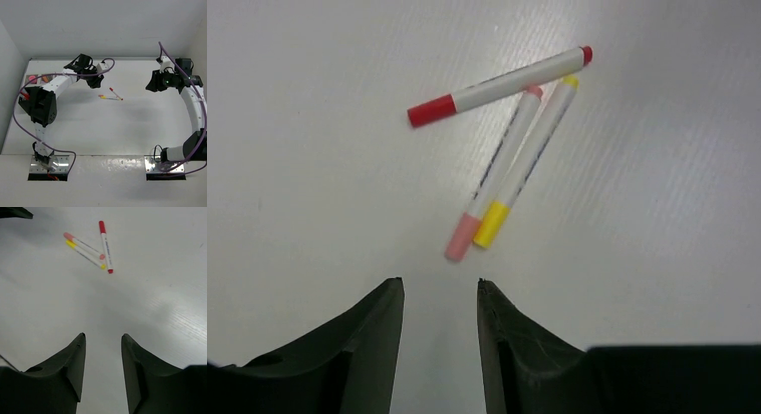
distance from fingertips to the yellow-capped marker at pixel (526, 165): 5 in
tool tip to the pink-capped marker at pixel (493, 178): 5 in
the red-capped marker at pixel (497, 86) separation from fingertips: 6 in
